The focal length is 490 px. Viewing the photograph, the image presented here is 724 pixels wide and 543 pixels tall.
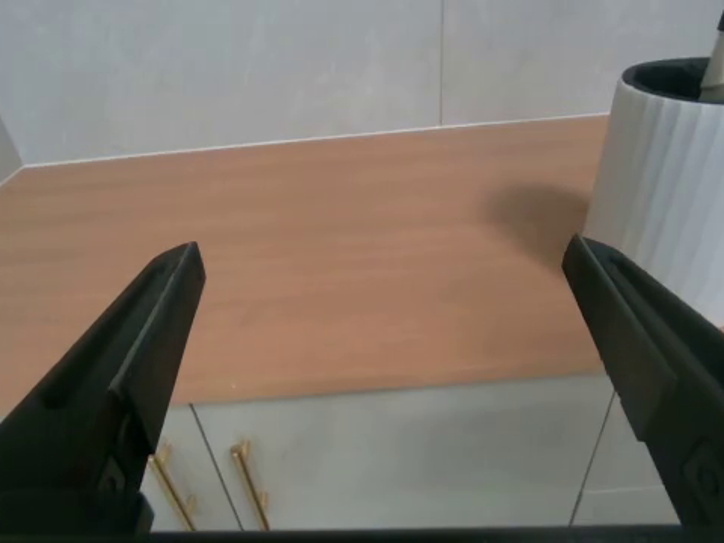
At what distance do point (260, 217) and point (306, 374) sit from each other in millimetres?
289

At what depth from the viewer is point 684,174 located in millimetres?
358

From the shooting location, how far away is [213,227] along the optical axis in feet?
2.052

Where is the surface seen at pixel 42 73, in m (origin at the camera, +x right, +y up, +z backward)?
(-0.510, 0.317, -0.764)

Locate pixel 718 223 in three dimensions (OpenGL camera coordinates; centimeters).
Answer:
(26.4, 3.5, -36.6)

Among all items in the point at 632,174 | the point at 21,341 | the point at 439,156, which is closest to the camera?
the point at 632,174

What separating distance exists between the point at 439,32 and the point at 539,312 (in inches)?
21.26

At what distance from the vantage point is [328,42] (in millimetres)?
781

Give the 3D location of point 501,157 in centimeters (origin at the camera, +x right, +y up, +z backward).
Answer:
(21.0, 17.2, -74.8)

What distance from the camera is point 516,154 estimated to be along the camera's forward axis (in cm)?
75.7

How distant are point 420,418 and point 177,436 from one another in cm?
21.6

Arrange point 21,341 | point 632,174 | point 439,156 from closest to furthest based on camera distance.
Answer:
point 632,174 < point 21,341 < point 439,156

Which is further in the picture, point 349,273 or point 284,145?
point 284,145

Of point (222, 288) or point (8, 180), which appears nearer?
point (222, 288)

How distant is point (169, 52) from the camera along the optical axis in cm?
76.5

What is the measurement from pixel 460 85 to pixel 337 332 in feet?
1.885

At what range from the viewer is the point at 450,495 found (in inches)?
21.46

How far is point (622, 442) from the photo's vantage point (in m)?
0.504

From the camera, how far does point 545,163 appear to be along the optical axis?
0.724 metres

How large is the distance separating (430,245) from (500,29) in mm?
453

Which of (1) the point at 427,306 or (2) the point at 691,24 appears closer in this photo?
(1) the point at 427,306

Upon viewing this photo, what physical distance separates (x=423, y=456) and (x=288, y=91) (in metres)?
0.616

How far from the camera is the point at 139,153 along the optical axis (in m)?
0.854
